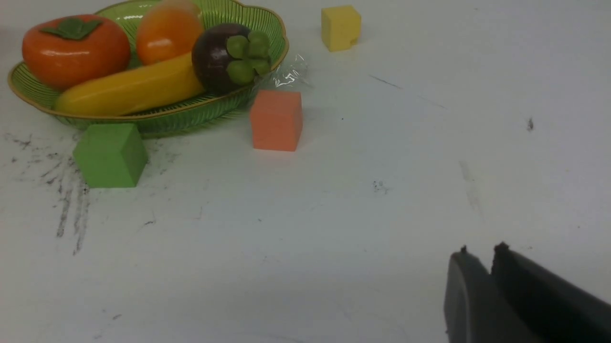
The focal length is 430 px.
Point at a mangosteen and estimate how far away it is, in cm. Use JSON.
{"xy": [230, 54], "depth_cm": 35.5}
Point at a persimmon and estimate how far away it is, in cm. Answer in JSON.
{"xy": [75, 46], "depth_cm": 37.8}
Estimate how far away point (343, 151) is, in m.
0.356
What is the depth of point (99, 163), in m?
0.315
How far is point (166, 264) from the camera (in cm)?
27.9
